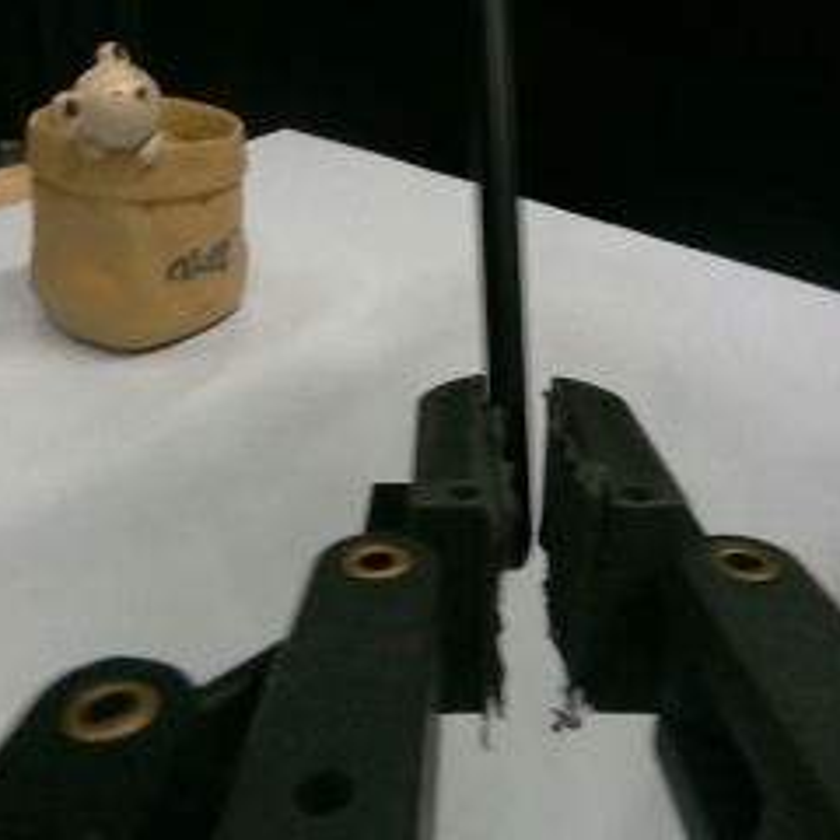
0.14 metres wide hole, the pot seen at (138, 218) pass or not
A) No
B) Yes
B

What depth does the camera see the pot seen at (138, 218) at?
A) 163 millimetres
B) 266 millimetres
B

